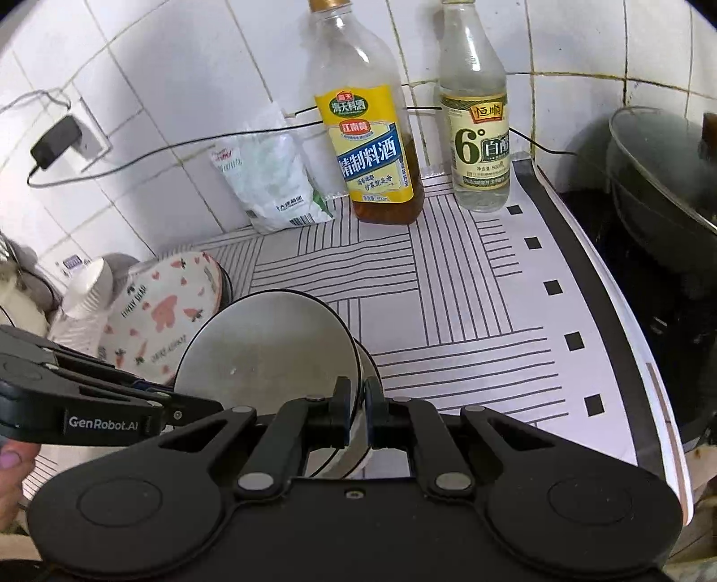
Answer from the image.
- farther item, the plastic bag at (x=274, y=178) vs the vinegar bottle at (x=477, y=134): The plastic bag.
- farther item, the cooking wine bottle at (x=372, y=147) vs point (x=531, y=174): Point (x=531, y=174).
- farther item, point (x=175, y=352) vs point (x=426, y=210): Point (x=426, y=210).
- farther item, point (x=375, y=291) vs point (x=294, y=325): Point (x=375, y=291).
